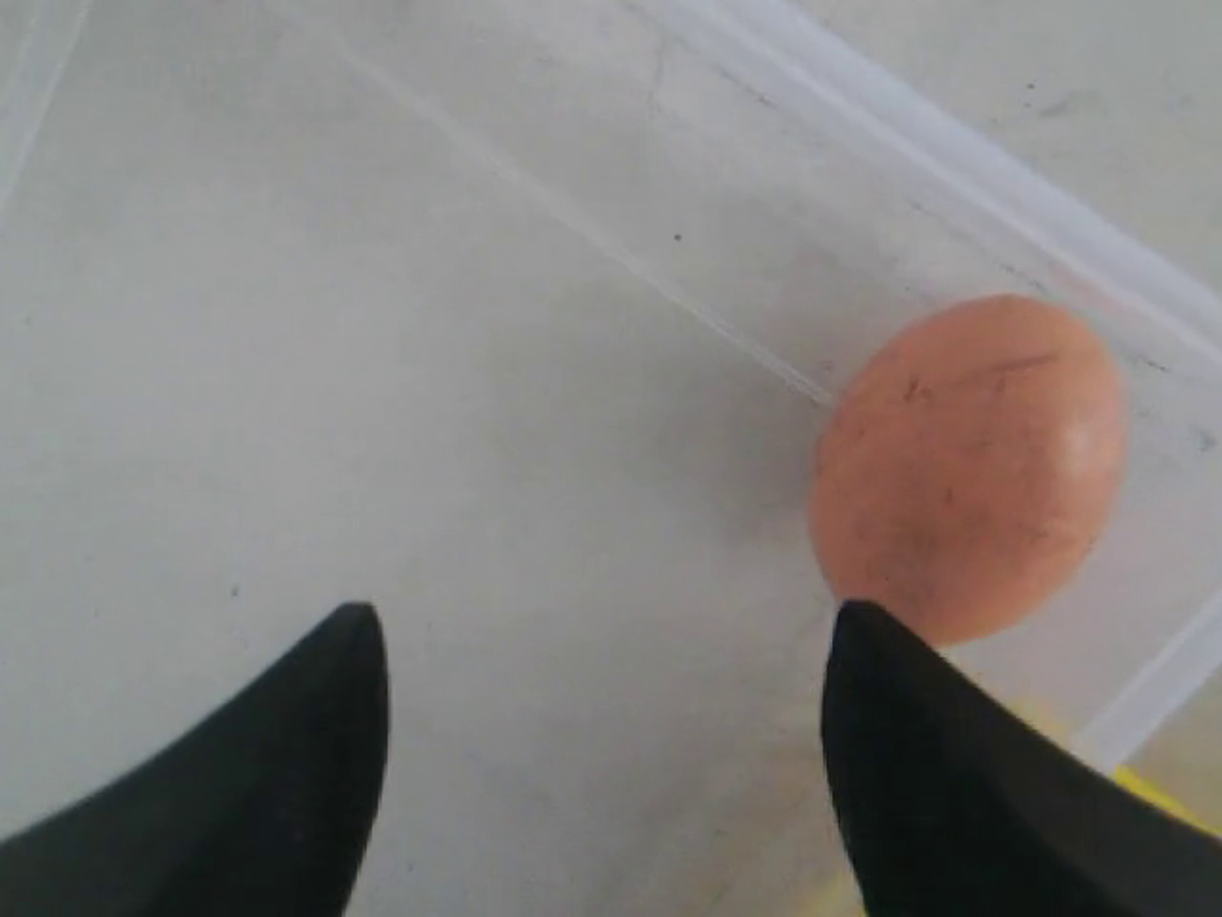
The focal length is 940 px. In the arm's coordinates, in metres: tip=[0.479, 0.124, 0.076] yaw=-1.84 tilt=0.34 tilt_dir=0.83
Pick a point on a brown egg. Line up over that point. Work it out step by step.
Brown egg: pixel (969, 463)
Where the gripper would land: (707, 515)
Gap right in the picture: about 0.043 m
Gap up in the picture: about 0.024 m
Picture right, in the arm's axes = (cos(yaw), sin(yaw)) = (cos(-1.84), sin(-1.84)) = (-0.266, -0.964)
Picture up, in the arm's axes = (-sin(yaw), cos(yaw)) = (0.964, -0.266)
Move = gap right * picture right + gap up * picture up = 0.043 * (-0.266, -0.964) + 0.024 * (0.964, -0.266) = (0.012, -0.048) m
New position = tip + move = (0.479, 0.124) + (0.012, -0.048) = (0.491, 0.076) m
Distance to move = sqrt(0.012^2 + (-0.048)^2) = 0.049 m
Already lined up (within 0.02 m)? 0.049 >= 0.02, so no
